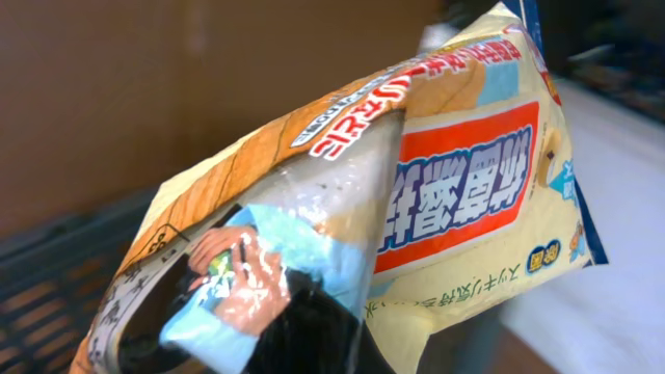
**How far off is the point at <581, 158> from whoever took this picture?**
~48.5 centimetres.

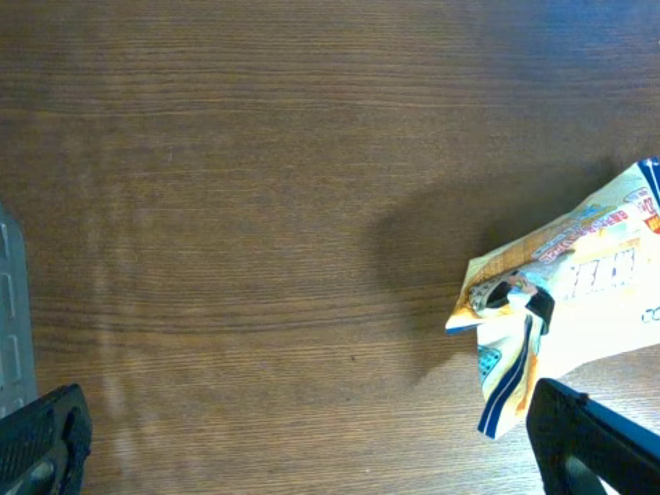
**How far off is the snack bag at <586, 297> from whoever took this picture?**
~30.6 centimetres.

